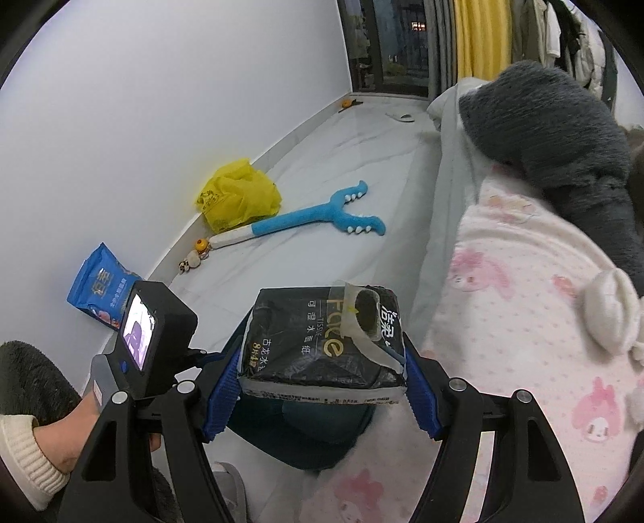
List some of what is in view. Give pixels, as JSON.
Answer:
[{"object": "dark teal bin", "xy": [298, 439]}]

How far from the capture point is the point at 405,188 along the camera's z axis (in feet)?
2.999

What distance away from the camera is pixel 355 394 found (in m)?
0.088

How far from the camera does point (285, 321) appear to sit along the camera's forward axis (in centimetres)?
10.5

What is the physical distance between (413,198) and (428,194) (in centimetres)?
6.9

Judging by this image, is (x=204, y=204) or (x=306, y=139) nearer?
(x=204, y=204)

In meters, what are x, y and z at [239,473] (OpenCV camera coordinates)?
(-0.197, 0.489, 0.423)

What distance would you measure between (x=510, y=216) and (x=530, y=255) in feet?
0.145

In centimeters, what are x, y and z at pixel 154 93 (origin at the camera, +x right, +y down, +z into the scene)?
(-55.7, -59.4, 52.3)

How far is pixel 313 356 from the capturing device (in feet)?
0.307

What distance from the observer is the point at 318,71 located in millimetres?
1274

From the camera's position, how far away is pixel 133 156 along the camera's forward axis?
0.562m

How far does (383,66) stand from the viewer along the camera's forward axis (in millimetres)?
1560

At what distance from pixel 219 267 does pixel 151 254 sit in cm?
26.9

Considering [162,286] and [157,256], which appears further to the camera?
[157,256]

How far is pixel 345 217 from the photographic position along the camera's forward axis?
80.8 centimetres

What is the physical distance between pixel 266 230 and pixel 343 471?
797 millimetres

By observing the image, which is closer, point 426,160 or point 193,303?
point 193,303
